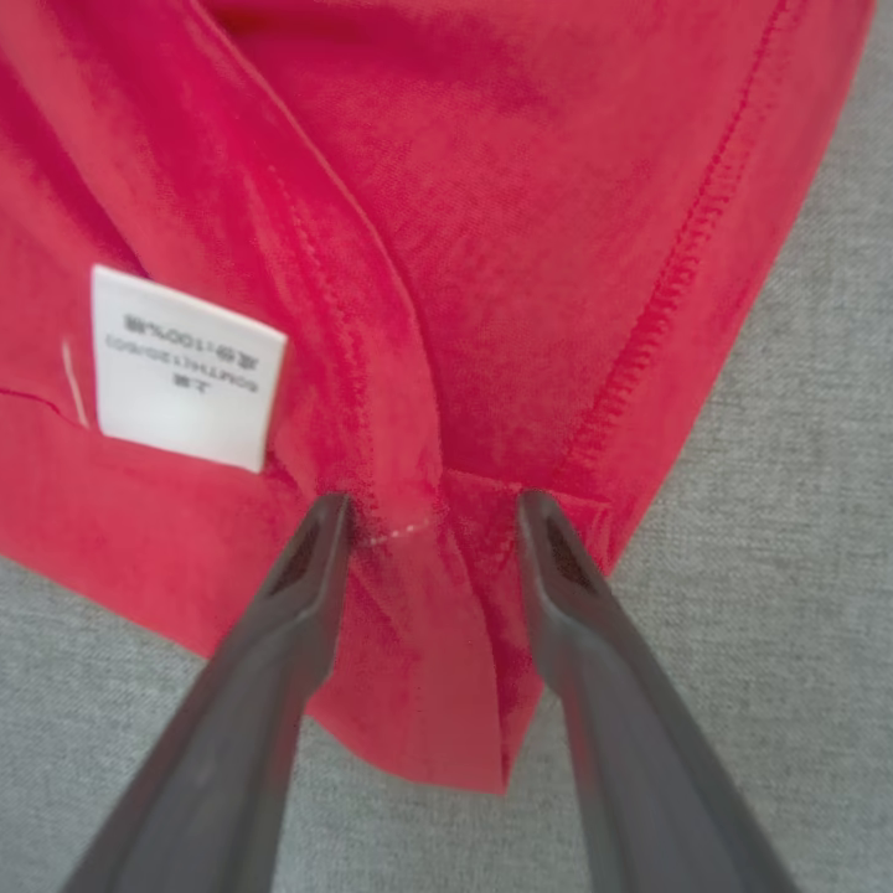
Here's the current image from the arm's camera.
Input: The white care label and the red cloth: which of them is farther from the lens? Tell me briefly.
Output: It would be the red cloth.
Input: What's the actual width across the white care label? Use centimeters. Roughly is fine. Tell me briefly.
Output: roughly 3 cm
